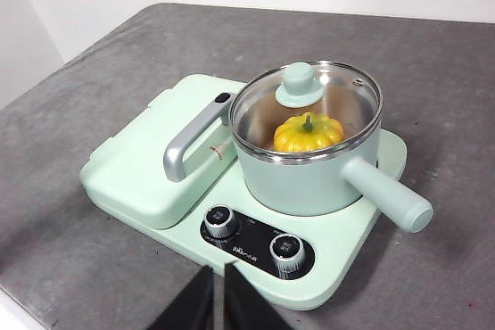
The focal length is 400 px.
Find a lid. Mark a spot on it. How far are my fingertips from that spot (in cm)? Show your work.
Where the fingertips would meet: at (220, 278), depth ~ 12.3 cm
Lid: at (335, 89), depth ~ 44.0 cm
Forward = object depth - fingertip depth = 44.0 - 12.3 = 31.7 cm
Right of the fingertips ~ 12.9 cm
Down from the fingertips ~ -13.0 cm
Distance = sqrt(forward**2 + right**2 + down**2) = sqrt(31.7**2 + 12.9**2 + (-13.0)**2) = 36.6 cm
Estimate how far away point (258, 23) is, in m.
0.87
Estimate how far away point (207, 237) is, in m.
0.44
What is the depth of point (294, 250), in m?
0.39
